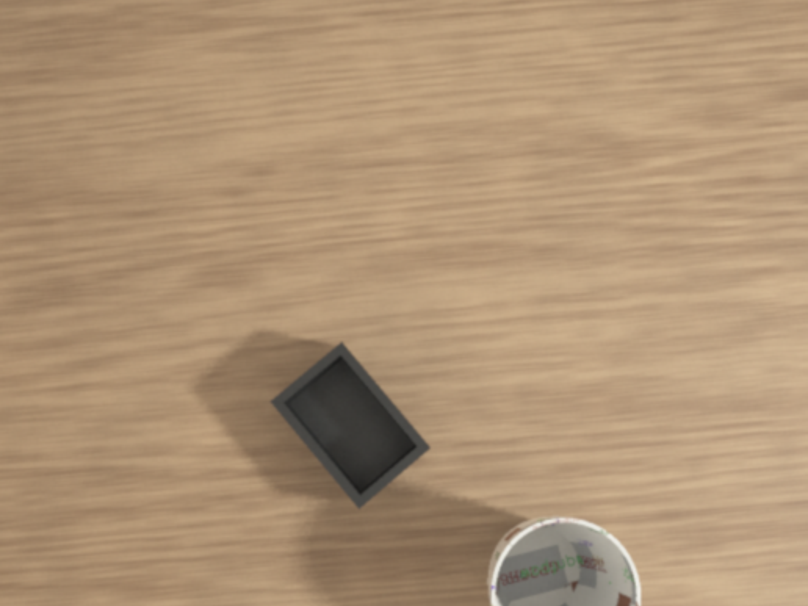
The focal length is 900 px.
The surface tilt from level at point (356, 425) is 0°.
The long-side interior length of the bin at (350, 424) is 7.2 centimeters.
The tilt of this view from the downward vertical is 8°.
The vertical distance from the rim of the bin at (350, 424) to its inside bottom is 3.7 centimeters.
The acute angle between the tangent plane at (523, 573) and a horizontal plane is 0°.
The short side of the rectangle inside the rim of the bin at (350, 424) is 4.5 centimeters.
